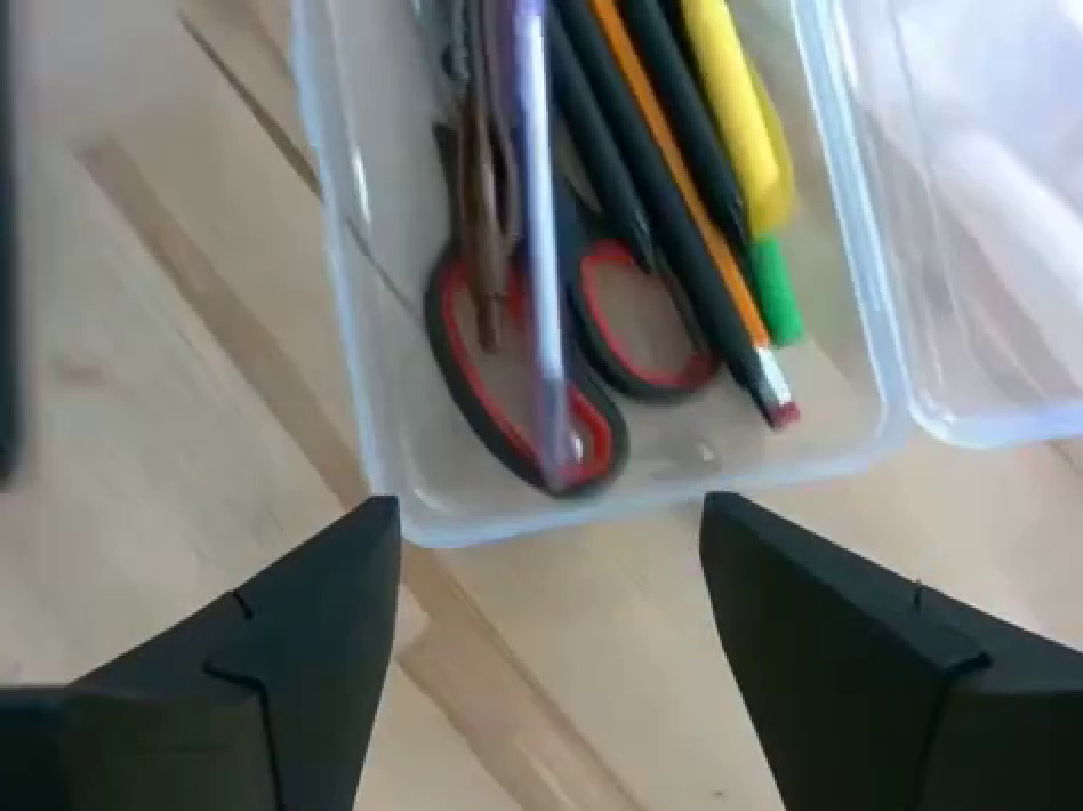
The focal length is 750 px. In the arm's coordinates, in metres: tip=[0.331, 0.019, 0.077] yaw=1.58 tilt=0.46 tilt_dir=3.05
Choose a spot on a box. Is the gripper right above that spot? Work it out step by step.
Box: pixel (597, 272)
Going straight down, the gripper lands at: (521, 517)
Error right in the picture ≈ 0.020 m
Error up in the picture ≈ 0.065 m
Picture right, in the arm's axes = (cos(yaw), sin(yaw)) = (cos(1.58), sin(1.58)) = (-0.009, 1.000)
Picture up, in the arm's axes = (-sin(yaw), cos(yaw)) = (-1.000, -0.009)
Move = error right × picture right + error up × picture up = 0.020 × (-0.009, 1.000) + 0.065 × (-1.000, -0.009) = (-0.065, 0.019) m
Goal = tip + move = (0.331, 0.019) + (-0.065, 0.019) = (0.266, 0.038) m
Length of the move = √((-0.065)² + 0.019²) = 0.068 m
Lined up (within 0.02 m)? 0.068 ≥ 0.02, so no
